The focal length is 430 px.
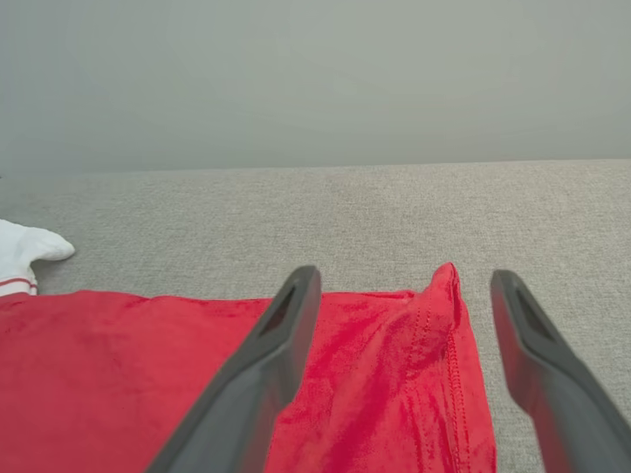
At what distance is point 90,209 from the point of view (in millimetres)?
374

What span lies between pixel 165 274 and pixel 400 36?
361mm

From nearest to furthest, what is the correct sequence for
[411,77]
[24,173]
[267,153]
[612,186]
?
1. [612,186]
2. [411,77]
3. [267,153]
4. [24,173]

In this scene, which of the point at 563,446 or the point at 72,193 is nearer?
the point at 563,446

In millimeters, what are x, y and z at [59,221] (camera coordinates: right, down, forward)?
(-196, -12, 366)

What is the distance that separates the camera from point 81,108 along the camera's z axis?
2.112 feet

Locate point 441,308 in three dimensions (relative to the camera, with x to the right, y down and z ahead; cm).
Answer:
(6.2, 3.6, 20.6)

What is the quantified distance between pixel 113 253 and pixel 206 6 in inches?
12.97

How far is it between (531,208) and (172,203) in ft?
0.917

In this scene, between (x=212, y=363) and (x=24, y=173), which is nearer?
(x=212, y=363)

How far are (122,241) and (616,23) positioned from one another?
512mm

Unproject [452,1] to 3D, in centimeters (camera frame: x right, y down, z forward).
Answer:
(14.3, -24.9, 43.5)

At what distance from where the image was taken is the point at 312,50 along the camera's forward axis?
20.01 inches

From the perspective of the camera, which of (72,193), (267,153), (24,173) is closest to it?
(72,193)

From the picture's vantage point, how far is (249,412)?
0.073 metres

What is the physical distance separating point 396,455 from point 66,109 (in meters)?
0.660

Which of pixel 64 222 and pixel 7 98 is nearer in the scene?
pixel 64 222

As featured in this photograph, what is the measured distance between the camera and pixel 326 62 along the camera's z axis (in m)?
0.512

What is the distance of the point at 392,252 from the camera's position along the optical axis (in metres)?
0.276

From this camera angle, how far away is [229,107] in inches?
22.99

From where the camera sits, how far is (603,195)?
302 millimetres

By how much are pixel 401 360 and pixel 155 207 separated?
0.244 m

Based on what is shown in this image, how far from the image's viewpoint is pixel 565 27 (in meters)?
0.421
